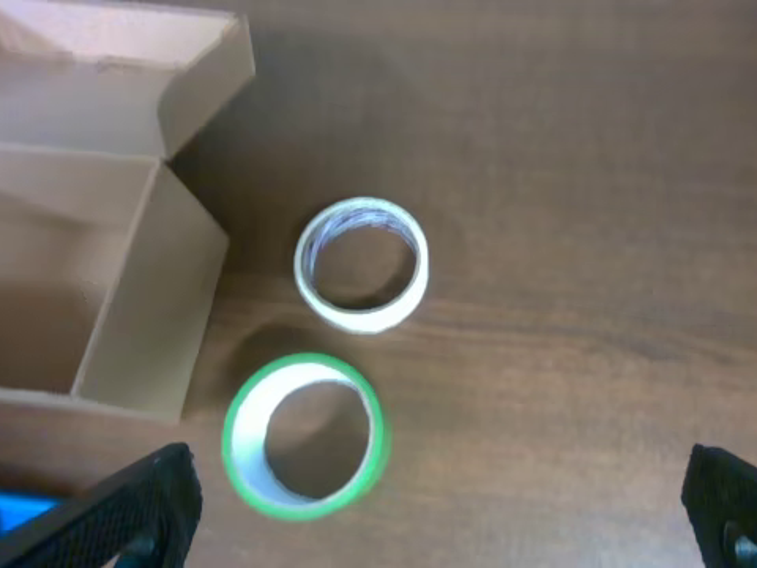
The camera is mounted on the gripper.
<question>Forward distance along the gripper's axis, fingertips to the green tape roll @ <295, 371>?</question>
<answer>about 7.3 inches</answer>
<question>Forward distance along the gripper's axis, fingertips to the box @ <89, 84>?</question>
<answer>about 11.9 inches</answer>
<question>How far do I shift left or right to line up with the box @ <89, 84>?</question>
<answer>left 9.9 inches</answer>
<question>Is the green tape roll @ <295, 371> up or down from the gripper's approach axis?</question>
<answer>down</answer>
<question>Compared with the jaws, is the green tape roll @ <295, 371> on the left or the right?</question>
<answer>left</answer>
